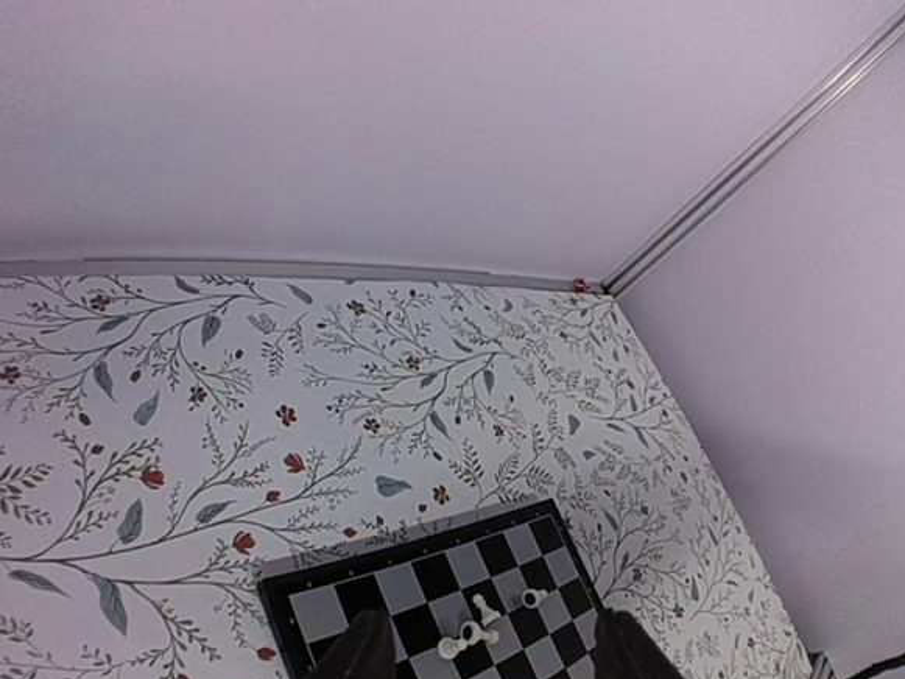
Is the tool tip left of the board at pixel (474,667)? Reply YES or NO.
NO
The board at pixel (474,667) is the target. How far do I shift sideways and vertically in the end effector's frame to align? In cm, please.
left 1.5, then down 25.2
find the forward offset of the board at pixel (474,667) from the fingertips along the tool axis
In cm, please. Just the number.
15.1
